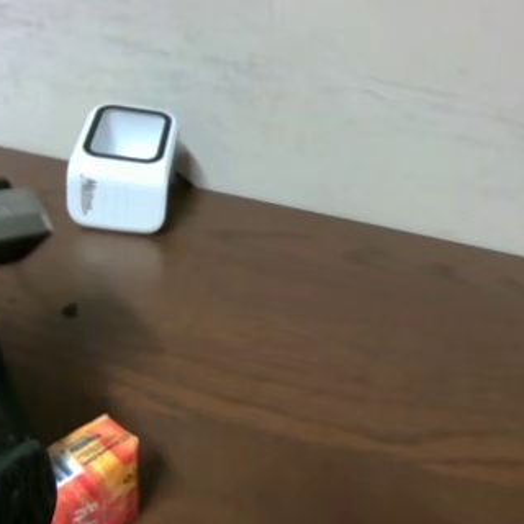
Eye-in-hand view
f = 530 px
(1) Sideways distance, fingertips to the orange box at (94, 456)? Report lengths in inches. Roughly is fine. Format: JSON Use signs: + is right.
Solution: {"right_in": -4}
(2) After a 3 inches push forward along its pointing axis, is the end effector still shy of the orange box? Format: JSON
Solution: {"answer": true}
